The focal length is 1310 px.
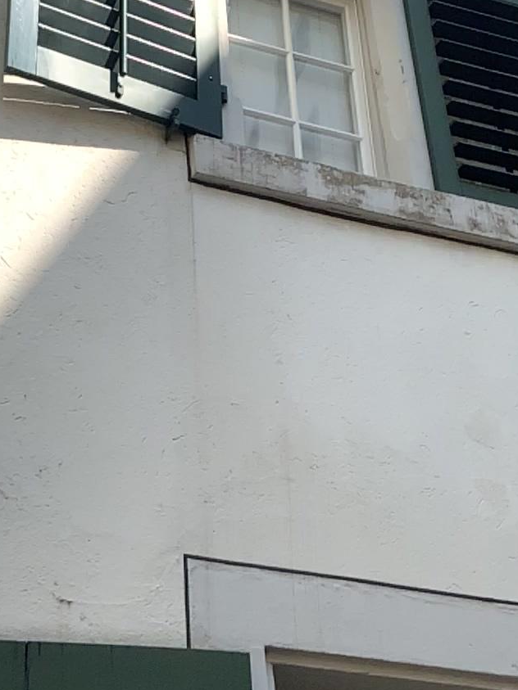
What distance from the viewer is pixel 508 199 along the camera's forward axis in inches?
189

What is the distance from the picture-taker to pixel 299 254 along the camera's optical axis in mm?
4030

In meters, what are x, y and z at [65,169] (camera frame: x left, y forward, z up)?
(0.56, 3.81, 0.51)

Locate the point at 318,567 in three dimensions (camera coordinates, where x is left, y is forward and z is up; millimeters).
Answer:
(-157, 3516, -594)

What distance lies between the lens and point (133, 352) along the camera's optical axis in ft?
11.8

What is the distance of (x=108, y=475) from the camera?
133 inches

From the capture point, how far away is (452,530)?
3760 mm

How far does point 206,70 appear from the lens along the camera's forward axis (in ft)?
15.3

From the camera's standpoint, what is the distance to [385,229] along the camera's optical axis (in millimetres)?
4239

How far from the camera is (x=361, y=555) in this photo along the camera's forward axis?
3.59 metres

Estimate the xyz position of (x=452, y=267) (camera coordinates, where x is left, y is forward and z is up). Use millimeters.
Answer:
(-631, 4297, 255)

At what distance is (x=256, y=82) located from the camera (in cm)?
480
